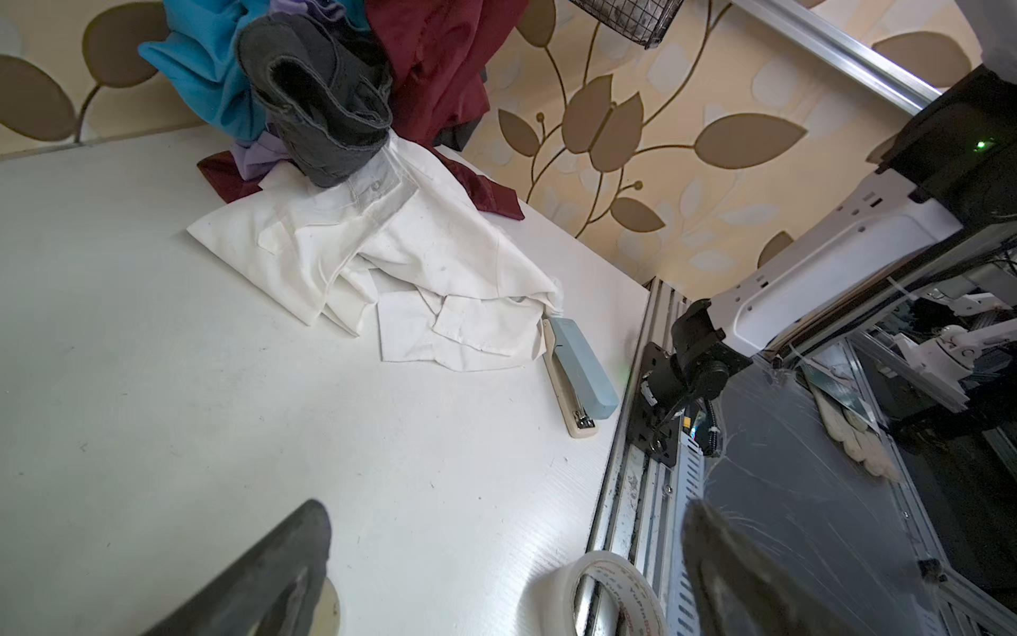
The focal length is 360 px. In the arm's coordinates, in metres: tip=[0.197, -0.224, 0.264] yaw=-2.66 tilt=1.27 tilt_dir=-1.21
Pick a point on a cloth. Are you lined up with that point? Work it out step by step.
Cloth: pixel (302, 237)
Where the gripper would land if lowered vertically: (382, 633)
Gap right in the picture ≈ -0.168 m
Gap up in the picture ≈ 0.310 m
Picture right, in the arm's axes = (cos(yaw), sin(yaw)) = (cos(-2.66), sin(-2.66)) = (-0.886, -0.463)
Picture up, in the arm's axes = (-sin(yaw), cos(yaw)) = (0.463, -0.886)
Move = gap right × picture right + gap up × picture up = -0.168 × (-0.886, -0.463) + 0.310 × (0.463, -0.886) = (0.292, -0.197) m
Goal = tip + move = (0.197, -0.224) + (0.292, -0.197) = (0.489, -0.421) m
Distance to move = √(0.292² + (-0.197)²) = 0.352 m
Lined up (within 0.02 m)? 0.352 ≥ 0.02, so no
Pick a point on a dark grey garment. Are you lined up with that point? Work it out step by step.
Dark grey garment: pixel (323, 94)
Where the gripper would land if lowered vertically: (382, 633)
Gap right in the picture ≈ -0.147 m
Gap up in the picture ≈ 0.305 m
Picture right, in the arm's axes = (cos(yaw), sin(yaw)) = (cos(-2.66), sin(-2.66)) = (-0.886, -0.463)
Picture up, in the arm's axes = (-sin(yaw), cos(yaw)) = (0.463, -0.886)
Move = gap right × picture right + gap up × picture up = -0.147 × (-0.886, -0.463) + 0.305 × (0.463, -0.886) = (0.271, -0.202) m
Goal = tip + move = (0.197, -0.224) + (0.271, -0.202) = (0.468, -0.426) m
Distance to move = √(0.271² + (-0.202)²) = 0.338 m
Lined up (within 0.02 m)? 0.338 ≥ 0.02, so no
